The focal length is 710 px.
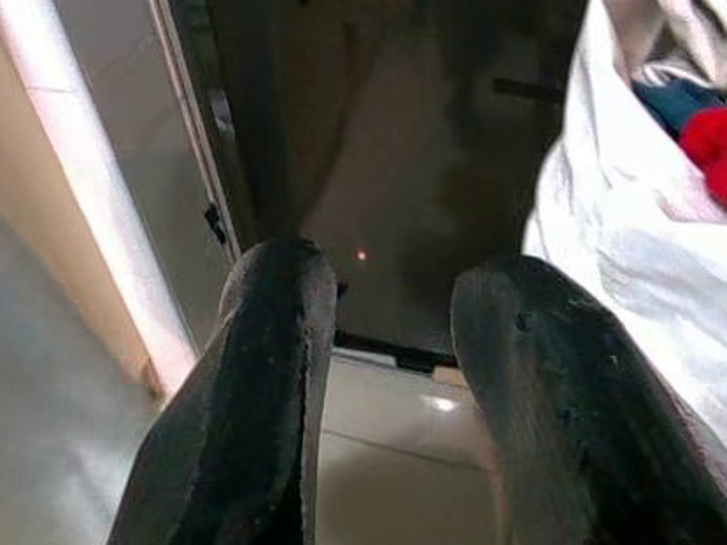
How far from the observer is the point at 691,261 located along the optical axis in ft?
0.855

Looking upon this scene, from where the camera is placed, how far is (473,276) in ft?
0.331

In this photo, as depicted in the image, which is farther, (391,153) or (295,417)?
(391,153)

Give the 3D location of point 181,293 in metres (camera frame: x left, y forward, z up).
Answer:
(0.229, 0.889, -0.026)

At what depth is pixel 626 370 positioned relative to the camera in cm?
6.7

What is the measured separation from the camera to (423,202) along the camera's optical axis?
0.851 m

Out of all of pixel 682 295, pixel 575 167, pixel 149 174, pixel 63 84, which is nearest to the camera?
pixel 682 295

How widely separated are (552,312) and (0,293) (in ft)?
0.831

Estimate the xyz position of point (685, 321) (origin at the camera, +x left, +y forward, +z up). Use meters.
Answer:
(-0.124, 0.278, -0.019)

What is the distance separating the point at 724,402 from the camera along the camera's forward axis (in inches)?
10.79

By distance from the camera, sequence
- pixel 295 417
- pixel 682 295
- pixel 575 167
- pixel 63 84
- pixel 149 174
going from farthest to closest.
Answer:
1. pixel 149 174
2. pixel 63 84
3. pixel 575 167
4. pixel 682 295
5. pixel 295 417

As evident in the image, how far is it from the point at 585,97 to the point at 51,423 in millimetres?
274

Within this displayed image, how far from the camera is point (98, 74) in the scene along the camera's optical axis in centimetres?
69.1

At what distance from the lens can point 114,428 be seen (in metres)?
0.304

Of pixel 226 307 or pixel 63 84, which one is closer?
pixel 226 307

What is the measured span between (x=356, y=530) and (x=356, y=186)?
42.1 cm

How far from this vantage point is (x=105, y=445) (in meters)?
0.303

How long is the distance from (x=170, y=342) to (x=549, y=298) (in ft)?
2.941

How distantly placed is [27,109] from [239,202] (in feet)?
0.959

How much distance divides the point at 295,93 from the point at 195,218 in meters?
0.206

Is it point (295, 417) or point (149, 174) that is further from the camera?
point (149, 174)

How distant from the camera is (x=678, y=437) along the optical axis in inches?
2.45

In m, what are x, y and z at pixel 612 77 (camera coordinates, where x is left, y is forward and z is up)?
(-0.108, 0.306, 0.084)
